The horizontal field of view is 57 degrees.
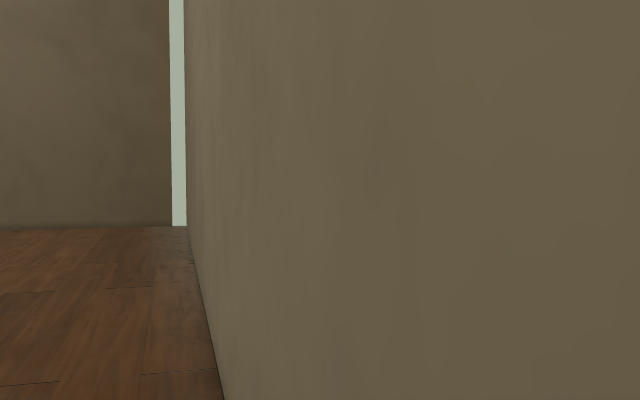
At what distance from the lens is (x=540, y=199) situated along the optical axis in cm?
13.1

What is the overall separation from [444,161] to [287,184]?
0.817 feet

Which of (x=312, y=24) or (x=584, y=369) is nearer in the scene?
(x=584, y=369)

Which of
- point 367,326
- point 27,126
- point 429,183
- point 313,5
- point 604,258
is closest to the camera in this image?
point 604,258

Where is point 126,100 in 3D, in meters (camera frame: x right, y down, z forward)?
(-1.065, -0.547, 3.247)

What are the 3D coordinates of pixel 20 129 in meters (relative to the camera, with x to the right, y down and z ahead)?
(-1.588, -0.374, 3.128)

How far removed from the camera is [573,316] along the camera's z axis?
0.121 metres

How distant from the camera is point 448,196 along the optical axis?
0.175 meters

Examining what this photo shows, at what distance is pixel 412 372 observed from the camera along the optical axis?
204 mm

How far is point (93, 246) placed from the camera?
8.564ft

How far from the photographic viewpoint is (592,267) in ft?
0.379

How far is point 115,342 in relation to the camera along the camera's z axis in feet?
4.182

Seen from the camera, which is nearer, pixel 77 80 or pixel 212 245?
pixel 212 245

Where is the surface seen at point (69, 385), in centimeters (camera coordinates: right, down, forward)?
(-44.0, 32.6, 103.6)

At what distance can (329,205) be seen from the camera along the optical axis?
1.010 feet

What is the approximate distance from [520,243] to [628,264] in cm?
3.4

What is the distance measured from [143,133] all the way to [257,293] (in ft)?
9.492

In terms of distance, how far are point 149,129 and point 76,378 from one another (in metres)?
2.386

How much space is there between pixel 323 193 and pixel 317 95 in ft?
0.183

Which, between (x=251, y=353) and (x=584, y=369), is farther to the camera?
(x=251, y=353)

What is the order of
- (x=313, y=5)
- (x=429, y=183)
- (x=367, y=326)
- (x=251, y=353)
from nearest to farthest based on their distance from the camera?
(x=429, y=183), (x=367, y=326), (x=313, y=5), (x=251, y=353)

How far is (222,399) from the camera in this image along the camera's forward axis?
979mm

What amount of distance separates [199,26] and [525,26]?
1.583m
